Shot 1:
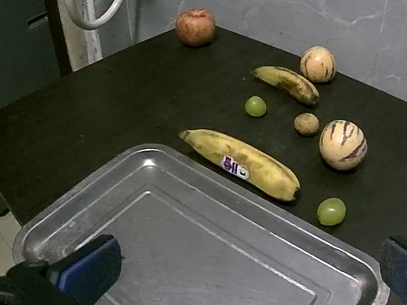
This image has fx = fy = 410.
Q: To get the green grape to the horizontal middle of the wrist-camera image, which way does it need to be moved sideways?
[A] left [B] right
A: [A] left
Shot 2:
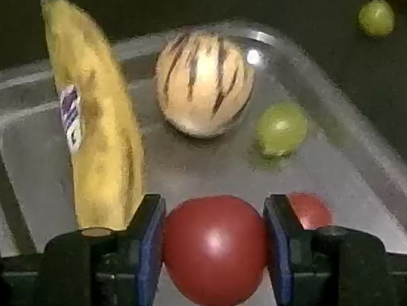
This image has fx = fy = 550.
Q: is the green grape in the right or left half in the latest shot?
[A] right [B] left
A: [A] right
